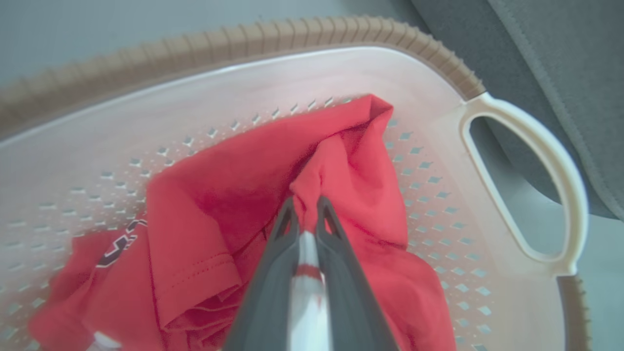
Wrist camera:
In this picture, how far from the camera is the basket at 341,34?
About 10 cm.
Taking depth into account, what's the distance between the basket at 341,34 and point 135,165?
About 11 cm.
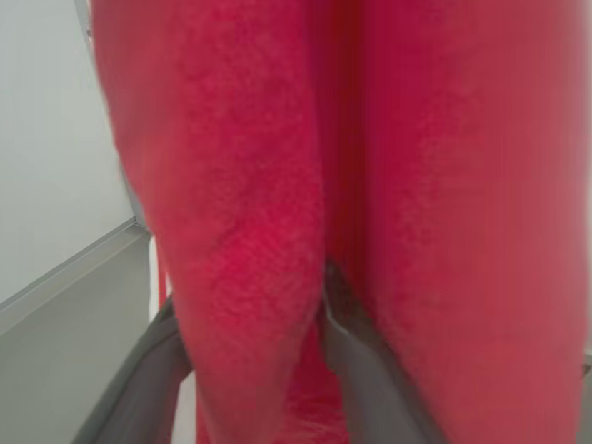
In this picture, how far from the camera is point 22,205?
About 64 cm.
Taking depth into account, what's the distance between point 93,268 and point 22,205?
About 25 cm.
